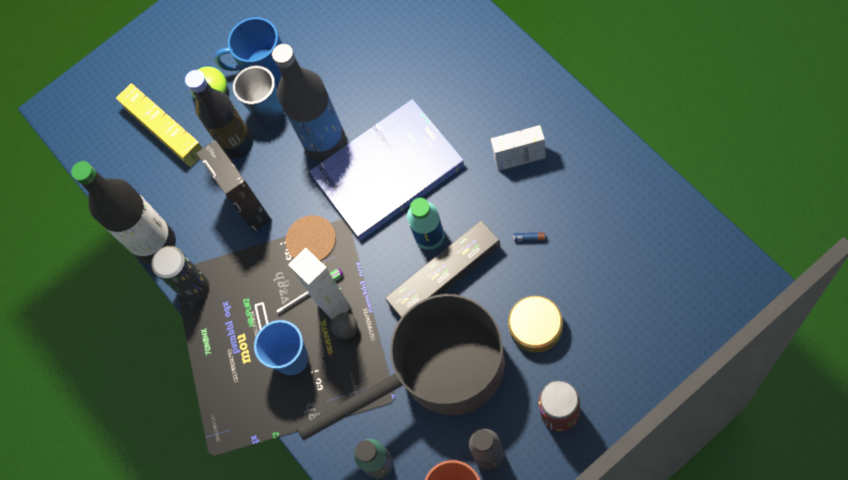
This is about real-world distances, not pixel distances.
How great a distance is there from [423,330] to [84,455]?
127.4 centimetres

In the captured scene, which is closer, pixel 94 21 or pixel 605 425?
pixel 605 425

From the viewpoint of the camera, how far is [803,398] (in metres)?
2.482

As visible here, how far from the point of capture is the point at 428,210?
169.7cm

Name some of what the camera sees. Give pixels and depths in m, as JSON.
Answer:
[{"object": "box", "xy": [160, 124], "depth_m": 1.906}]

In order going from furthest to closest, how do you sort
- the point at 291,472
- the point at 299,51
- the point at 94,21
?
1. the point at 94,21
2. the point at 291,472
3. the point at 299,51

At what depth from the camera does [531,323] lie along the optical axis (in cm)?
170.2

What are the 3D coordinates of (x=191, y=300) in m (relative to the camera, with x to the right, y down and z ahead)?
(-0.385, 0.100, 1.809)

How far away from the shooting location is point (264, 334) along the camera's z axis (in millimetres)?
1704

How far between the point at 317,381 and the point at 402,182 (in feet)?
1.176

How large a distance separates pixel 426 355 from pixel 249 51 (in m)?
0.652

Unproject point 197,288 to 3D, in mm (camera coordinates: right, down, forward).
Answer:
(-369, 79, 1782)

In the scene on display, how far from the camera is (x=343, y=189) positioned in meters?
1.838

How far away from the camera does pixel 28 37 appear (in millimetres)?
3112

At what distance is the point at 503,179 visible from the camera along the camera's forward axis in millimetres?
1833

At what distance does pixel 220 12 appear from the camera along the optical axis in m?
2.026

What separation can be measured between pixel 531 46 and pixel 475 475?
767 millimetres

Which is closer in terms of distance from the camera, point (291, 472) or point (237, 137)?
point (237, 137)
